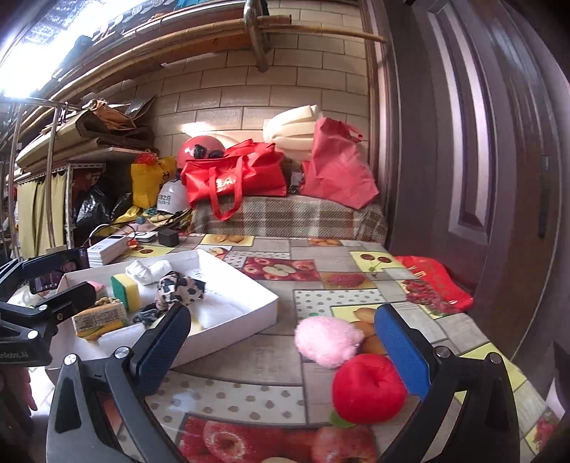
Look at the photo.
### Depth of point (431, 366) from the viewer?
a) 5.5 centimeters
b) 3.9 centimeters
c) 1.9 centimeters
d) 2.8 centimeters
a)

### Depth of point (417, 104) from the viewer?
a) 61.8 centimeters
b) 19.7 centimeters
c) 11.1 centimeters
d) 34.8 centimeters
a)

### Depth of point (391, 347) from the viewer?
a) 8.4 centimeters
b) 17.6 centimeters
a)

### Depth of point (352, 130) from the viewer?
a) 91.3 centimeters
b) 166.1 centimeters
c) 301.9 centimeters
a)

